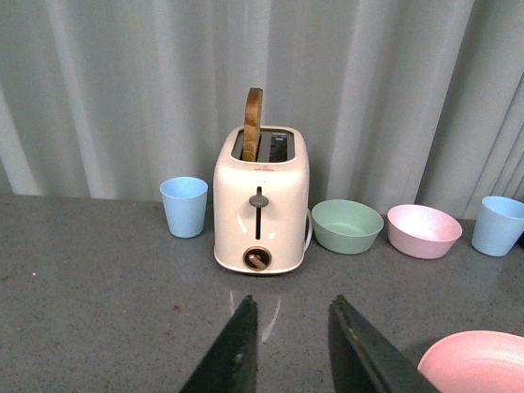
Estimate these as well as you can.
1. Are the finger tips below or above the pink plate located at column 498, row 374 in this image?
Above.
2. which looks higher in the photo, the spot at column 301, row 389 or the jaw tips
The jaw tips.
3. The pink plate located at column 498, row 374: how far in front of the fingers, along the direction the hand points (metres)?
About 0.194 metres.
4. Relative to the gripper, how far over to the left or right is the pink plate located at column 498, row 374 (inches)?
Right 10.1 inches.
